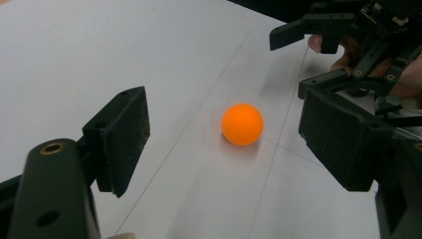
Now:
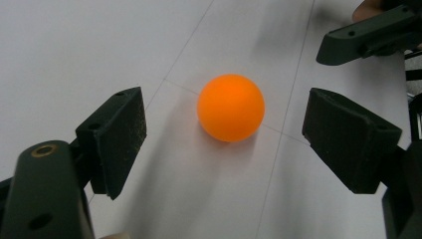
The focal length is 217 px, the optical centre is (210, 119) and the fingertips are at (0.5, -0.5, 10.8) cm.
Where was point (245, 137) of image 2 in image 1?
[251, 142]
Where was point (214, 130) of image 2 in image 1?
[231, 137]
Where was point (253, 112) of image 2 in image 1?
[256, 125]
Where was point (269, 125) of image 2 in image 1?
[268, 140]
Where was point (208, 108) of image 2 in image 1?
[228, 121]
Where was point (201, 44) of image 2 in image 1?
[224, 86]
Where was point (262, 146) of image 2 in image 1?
[263, 152]
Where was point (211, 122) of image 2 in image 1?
[229, 132]
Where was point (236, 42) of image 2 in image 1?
[247, 85]
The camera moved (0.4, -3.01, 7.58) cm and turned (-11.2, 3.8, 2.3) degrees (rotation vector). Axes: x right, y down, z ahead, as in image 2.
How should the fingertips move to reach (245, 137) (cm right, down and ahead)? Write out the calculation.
Match in image 1: (251, 142)
Lens distortion: small
With the camera's turn undone = (251, 142) rotated by (11.2, -3.8, -2.3) degrees = (236, 98)
Shift in y = 98 - 137 = -39 px
Pixels from centre = 98 - 119 = -21 px
Depth = (focal length × move down - pixels from centre × move ahead) / shift = (217 × (-3.01) - (-21) × 7.58) / (-39) = (-653.17 - (-159.18)) / (-39) = -493.99 / (-39) = 12.7 cm
Right of the camera = (x - centre x) × depth / focal length = (245 - 210) × 12.7 / 217 = 2.0 cm
Down from the camera = (y - centre y) × depth / focal length = (137 - 119) × 12.7 / 217 = 1.1 cm
Offset = (right, down, depth) - fingertips = (2.0, 1.1, 12.7) - (0.5, -0.5, 10.8) = (1.5, 1.6, 1.9) cm
Between the fingers? no
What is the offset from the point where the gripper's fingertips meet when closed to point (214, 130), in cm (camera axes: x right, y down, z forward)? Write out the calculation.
Match in image 1: (231, 137)
Lens distortion: small
With the camera's turn undone = (231, 137) rotated by (11.2, -3.8, -2.3) degrees = (216, 94)
Shift in y = 94 - 130 = -36 px
Pixels from centre = 94 - 119 = -25 px
Depth = (focal length × move down - pixels from centre × move ahead) / shift = (217 × (-3.01) - (-25) × 7.58) / (-36) = (-653.17 - (-189.5)) / (-36) = -463.67 / (-36) = 12.9 cm
Right of the camera = (x - centre x) × depth / focal length = (214 - 210) × 12.9 / 217 = 0.2 cm
Down from the camera = (y - centre y) × depth / focal length = (130 - 119) × 12.9 / 217 = 0.7 cm
Offset = (right, down, depth) - fingertips = (0.2, 0.7, 12.9) - (0.5, -0.5, 10.8) = (-0.3, 1.2, 2.1) cm
Between the fingers? no
